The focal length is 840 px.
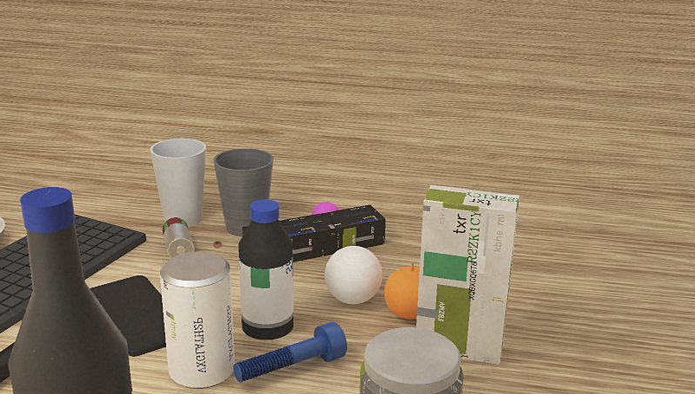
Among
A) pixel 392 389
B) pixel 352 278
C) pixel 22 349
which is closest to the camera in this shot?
pixel 22 349

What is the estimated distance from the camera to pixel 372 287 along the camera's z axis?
0.949 meters

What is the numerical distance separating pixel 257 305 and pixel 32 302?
14.68 inches

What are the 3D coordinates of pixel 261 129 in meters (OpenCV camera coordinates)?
(-0.153, -0.120, 1.504)

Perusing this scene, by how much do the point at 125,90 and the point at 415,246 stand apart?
0.843m

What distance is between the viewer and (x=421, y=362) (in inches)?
27.02

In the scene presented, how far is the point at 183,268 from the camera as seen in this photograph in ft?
2.629

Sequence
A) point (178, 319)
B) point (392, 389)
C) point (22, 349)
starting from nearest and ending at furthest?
point (22, 349)
point (392, 389)
point (178, 319)

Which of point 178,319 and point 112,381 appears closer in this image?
point 112,381

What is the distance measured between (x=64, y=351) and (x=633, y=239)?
82.8 cm

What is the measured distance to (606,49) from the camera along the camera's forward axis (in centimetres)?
205.7

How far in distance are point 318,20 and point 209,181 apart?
1.108 m

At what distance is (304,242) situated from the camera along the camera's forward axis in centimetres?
105.8

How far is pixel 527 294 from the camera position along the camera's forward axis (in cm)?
100.2

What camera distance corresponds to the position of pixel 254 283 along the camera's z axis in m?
0.881

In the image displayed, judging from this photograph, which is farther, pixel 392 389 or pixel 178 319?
pixel 178 319

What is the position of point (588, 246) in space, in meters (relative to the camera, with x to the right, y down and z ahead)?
(0.319, 0.066, 1.117)

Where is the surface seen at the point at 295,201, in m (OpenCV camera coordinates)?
(-0.076, 0.006, 1.231)

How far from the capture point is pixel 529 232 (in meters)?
1.151

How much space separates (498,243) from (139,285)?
17.01 inches

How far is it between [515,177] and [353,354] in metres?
0.543

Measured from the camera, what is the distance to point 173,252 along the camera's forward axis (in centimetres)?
105.4
